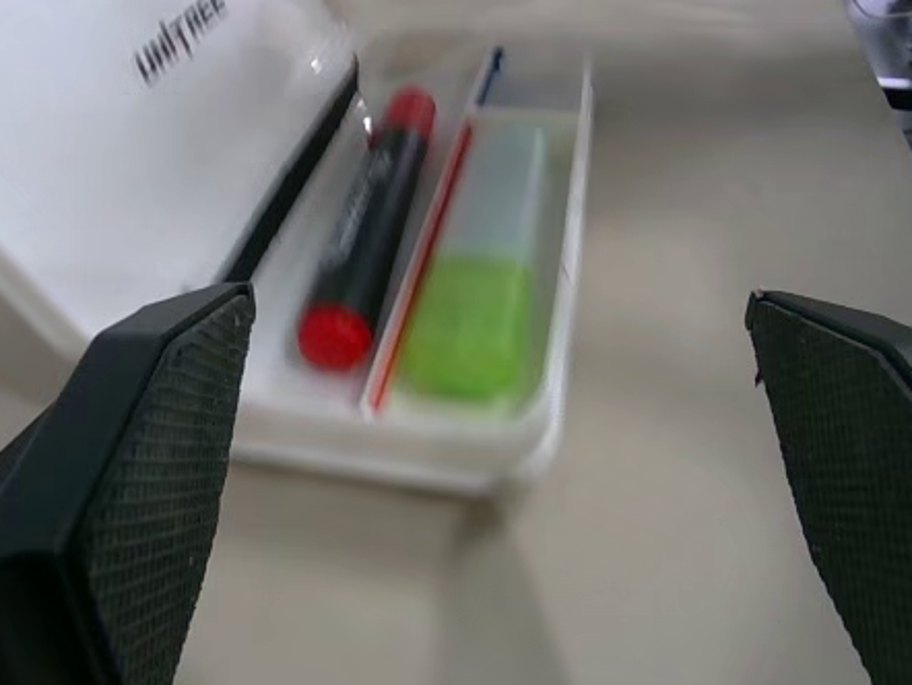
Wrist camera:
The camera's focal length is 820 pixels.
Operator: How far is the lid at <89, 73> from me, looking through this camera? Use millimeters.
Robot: about 175 mm
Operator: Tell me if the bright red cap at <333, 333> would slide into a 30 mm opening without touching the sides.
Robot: yes
